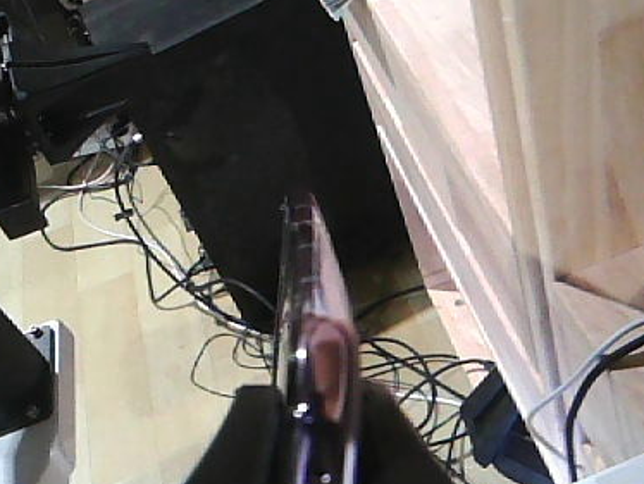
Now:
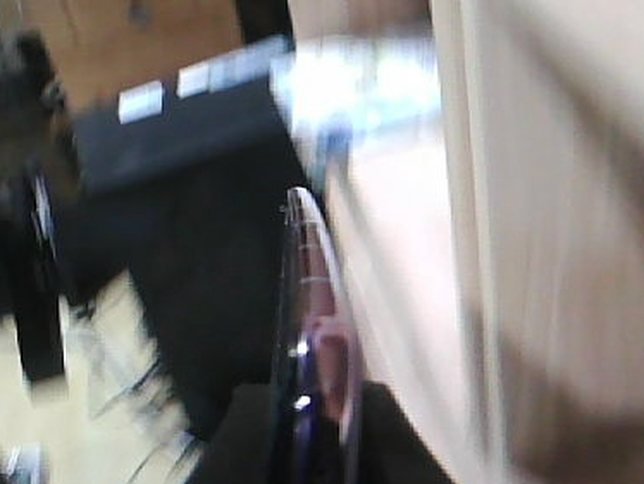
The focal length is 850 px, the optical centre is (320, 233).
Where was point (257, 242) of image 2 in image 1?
[286, 120]
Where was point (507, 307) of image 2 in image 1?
[538, 78]
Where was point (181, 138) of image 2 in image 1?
[195, 15]
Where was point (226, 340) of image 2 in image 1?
[266, 226]
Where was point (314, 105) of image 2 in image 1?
out of view
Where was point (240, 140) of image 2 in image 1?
[256, 10]
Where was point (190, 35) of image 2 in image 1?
out of view
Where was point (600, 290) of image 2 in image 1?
out of view
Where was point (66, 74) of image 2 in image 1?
out of view
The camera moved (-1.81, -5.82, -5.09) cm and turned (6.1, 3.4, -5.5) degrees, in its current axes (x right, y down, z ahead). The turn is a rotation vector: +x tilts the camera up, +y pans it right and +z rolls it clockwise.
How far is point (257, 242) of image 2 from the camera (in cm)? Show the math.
In image 1: (286, 120)
Lens distortion: small
Corrected for the turn = (286, 120) rotated by (-6.1, -3.4, 5.5) degrees = (242, 206)
Disparity in y = 206 - 242 = -36 px
Pixels from centre = 206 - 233 = -27 px
Depth = (focal length · move down - pixels from centre · move ahead) / disparity = (850 · (-5.82) - (-27) · (-5.09)) / (-36) = (-4947 - 137.43) / (-36) = -5084.43 / (-36) = 141.2 cm
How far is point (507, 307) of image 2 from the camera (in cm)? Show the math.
In image 1: (538, 78)
Lens distortion: small
Corrected for the turn = (538, 78) rotated by (-6.1, -3.4, 5.5) degrees = (492, 190)
Disparity in y = 190 - 307 = -117 px
Pixels from centre = 190 - 233 = -43 px
Depth = (focal length · move down - pixels from centre · move ahead) / disparity = (850 · (-5.82) - (-43) · (-5.09)) / (-117) = (-4947 - 218.87) / (-117) = -5165.87 / (-117) = 44.2 cm
